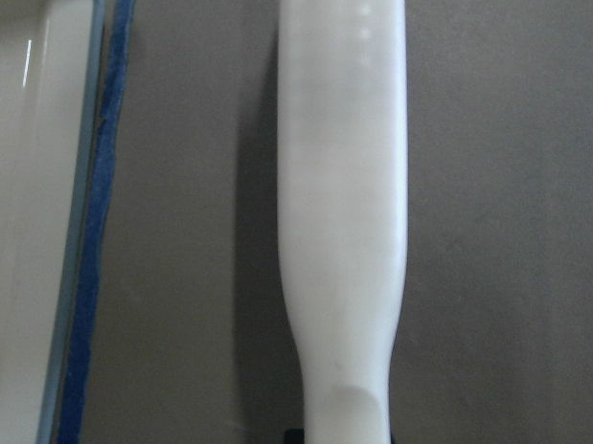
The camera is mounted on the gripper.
What distance separates the surface at (322, 169) from the surface at (538, 354) (m)? Roughly is fine. Reply in plain English.
Answer: The surface at (322, 169) and the surface at (538, 354) are 0.13 metres apart.
What's the distance to the surface at (541, 77) from the camera position (m)? Roughly is fine. Reply in plain English.
Answer: The distance between the lens and the surface at (541, 77) is 0.20 metres.
Give me the range from the camera to the surface at (569, 86). (in m) Roughly is fine. Reply in plain English.
Answer: The surface at (569, 86) appears at a camera distance of 0.20 metres.
Need depth of the surface at (421, 152) from the camera. (in m) Roughly is fine. Reply in plain English.
Answer: Looking through the camera, the surface at (421, 152) is about 0.20 metres away.
what depth is the surface at (322, 169) at
(in m) Roughly is fine. Reply in plain English.
Answer: Judging by eye, the surface at (322, 169) is 0.14 metres from the camera.
